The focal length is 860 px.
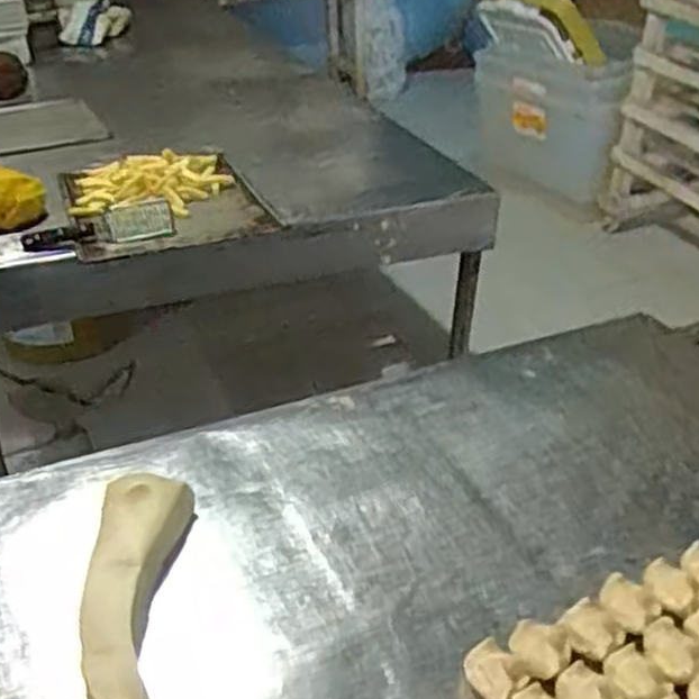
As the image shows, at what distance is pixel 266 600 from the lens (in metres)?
0.778

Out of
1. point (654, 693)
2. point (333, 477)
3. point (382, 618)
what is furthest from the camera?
point (333, 477)

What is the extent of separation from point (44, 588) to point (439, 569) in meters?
0.383

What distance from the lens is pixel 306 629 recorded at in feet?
2.495

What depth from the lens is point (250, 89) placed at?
7.695 feet

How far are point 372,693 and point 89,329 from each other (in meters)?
2.018

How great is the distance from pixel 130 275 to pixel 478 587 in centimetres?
78.5

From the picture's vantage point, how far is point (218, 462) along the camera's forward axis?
0.933 m

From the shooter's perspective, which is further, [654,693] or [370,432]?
[370,432]

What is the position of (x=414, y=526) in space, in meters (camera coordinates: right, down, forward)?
(0.067, 0.183, 0.887)

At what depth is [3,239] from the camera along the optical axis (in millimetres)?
1382

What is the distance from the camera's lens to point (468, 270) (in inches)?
68.77

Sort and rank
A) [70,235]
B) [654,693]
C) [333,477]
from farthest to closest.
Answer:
1. [70,235]
2. [333,477]
3. [654,693]

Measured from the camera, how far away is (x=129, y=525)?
0.792m

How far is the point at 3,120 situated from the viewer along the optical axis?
217.5 cm

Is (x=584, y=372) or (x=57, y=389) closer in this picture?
(x=584, y=372)

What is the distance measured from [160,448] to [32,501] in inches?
5.88

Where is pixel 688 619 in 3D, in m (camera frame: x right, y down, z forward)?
(0.295, 0.237, 0.762)

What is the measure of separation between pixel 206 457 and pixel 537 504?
35.9cm

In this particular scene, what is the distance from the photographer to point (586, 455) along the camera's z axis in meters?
0.978

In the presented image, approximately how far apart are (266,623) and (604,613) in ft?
0.975

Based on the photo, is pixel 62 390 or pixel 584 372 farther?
pixel 62 390

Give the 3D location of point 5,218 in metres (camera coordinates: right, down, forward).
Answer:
(-0.582, -0.221, 1.434)
